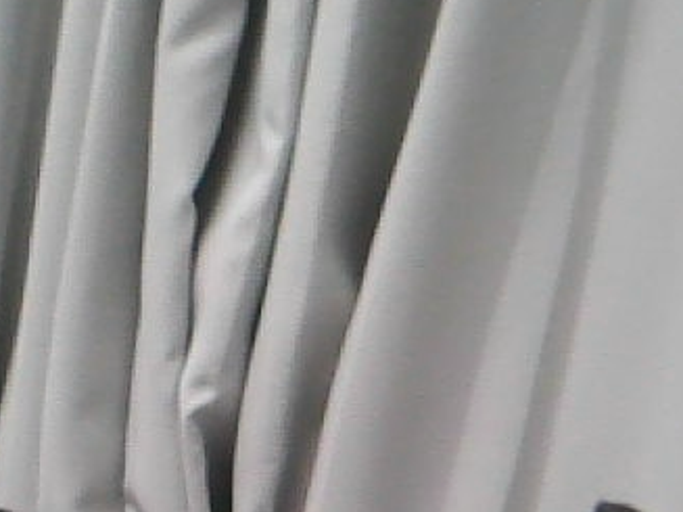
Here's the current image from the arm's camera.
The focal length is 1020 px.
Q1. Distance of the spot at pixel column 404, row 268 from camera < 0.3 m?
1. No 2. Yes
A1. 1.

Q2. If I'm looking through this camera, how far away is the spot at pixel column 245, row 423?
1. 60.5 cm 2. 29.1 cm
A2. 1.

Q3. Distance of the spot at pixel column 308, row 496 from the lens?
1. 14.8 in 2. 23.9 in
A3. 2.

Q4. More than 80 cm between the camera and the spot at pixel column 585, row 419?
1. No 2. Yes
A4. 1.

